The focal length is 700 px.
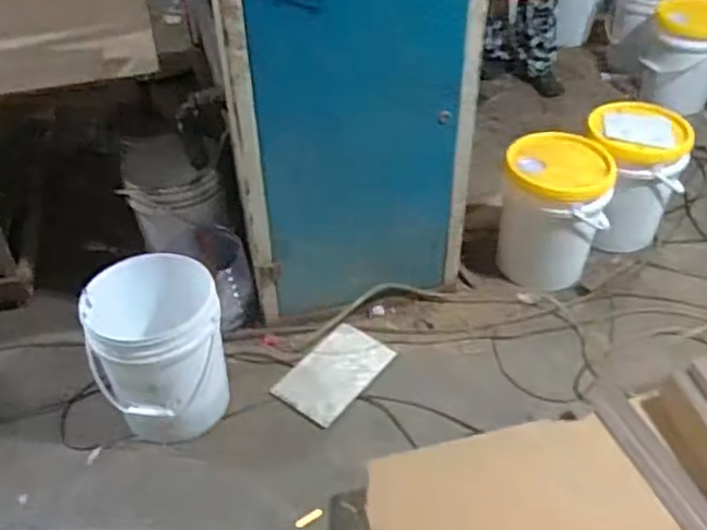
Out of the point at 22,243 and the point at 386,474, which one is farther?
the point at 22,243

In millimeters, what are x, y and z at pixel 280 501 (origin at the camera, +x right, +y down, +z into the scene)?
(-167, 544, 1623)

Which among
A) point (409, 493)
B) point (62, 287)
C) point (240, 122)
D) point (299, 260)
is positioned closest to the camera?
point (409, 493)

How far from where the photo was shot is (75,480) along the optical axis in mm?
1755

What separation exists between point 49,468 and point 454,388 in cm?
105.6

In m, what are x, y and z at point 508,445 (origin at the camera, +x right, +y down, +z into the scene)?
(0.346, 0.402, 1.565)

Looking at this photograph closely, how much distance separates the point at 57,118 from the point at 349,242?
3.113 feet

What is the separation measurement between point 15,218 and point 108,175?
0.330m

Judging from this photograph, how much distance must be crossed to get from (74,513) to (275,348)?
0.661 metres

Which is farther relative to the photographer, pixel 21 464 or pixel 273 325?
pixel 273 325

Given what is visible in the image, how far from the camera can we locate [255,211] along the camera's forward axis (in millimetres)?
1825

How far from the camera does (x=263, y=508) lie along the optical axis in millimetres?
1599

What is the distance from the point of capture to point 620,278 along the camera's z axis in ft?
7.545

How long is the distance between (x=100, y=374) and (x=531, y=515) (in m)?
1.027

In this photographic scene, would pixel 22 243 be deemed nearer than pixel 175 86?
Yes

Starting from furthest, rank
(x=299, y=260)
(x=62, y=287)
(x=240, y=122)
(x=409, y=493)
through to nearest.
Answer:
(x=62, y=287), (x=299, y=260), (x=240, y=122), (x=409, y=493)

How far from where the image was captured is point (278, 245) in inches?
76.56

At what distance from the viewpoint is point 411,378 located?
193.2cm

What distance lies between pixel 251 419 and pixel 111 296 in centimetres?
47.7

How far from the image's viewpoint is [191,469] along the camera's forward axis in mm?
1638

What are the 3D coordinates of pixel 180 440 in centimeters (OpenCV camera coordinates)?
(-42.4, 42.9, 172.7)

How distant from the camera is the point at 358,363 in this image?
1960 mm

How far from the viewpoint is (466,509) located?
148.5 centimetres
